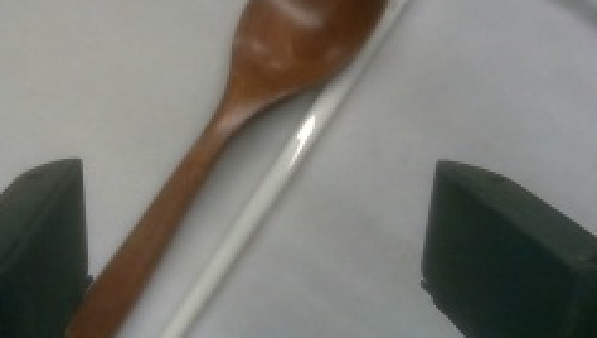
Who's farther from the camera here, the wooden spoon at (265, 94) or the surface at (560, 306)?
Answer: The wooden spoon at (265, 94) is further away.
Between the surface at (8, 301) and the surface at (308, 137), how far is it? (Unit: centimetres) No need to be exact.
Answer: I'd say 12 centimetres.
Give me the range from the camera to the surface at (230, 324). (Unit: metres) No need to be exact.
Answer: It's 0.16 metres away.
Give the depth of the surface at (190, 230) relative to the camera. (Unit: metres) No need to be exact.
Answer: It's about 0.16 metres away.
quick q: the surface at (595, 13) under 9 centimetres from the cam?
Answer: no
